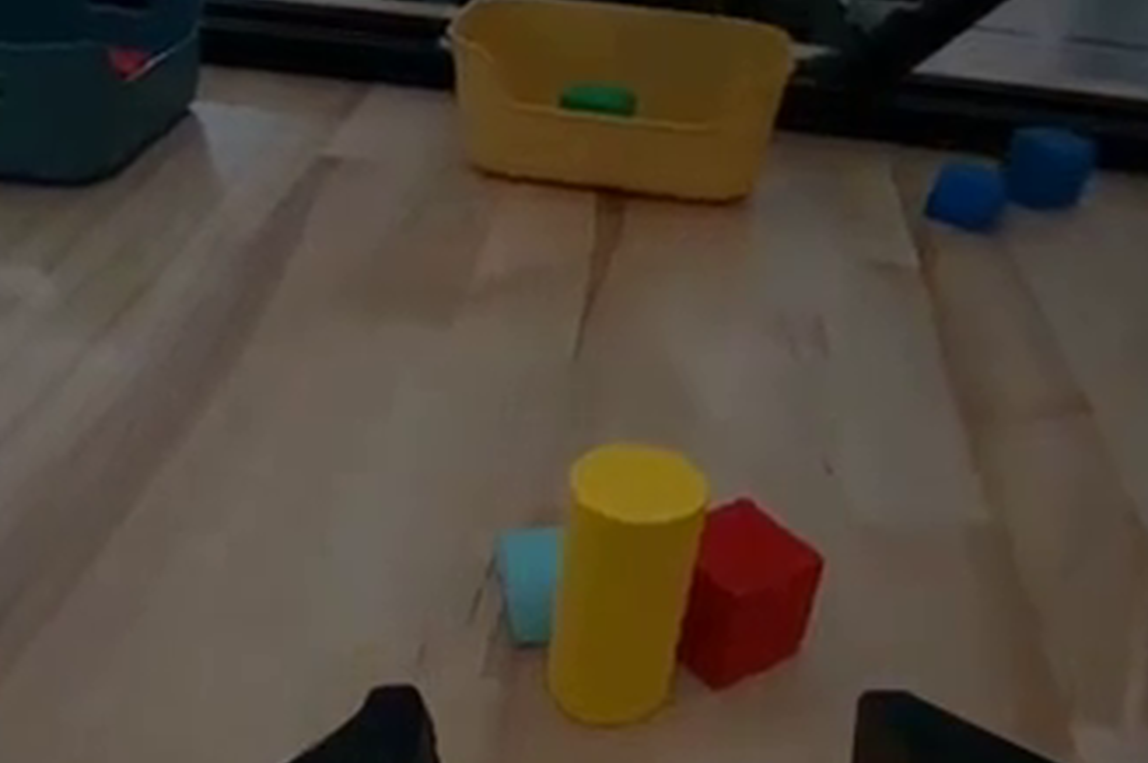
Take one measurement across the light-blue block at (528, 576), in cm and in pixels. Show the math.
Physical span ≈ 2.9 cm
Edges: (528, 530), (528, 645)
Apparent span = 645 - 530 = 115 px
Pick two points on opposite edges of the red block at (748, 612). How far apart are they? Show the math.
Physical span ≈ 4.1 cm
Edges: (734, 684), (769, 516)
Apparent span = sqrt((769 - 734)^2 + (684 - 516)^2) = 172 px
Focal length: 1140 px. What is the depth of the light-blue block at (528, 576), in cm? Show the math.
Distance from the camera = focal length * physical span / apparent span = 1140 * 2.9 / 115 = 28.7 cm
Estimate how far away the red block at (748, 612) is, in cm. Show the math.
Distance from the camera = focal length * physical span / apparent span = 1140 * 4.1 / 172 = 27.2 cm
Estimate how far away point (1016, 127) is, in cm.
59.7
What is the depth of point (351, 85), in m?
0.611
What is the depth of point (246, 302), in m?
0.408
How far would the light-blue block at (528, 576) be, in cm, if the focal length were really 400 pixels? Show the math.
Distance from the camera = focal length * physical span / apparent span = 400 * 2.9 / 115 = 10.1 cm
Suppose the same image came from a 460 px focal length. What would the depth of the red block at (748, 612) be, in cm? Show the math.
Distance from the camera = focal length * physical span / apparent span = 460 * 4.1 / 172 = 11.0 cm
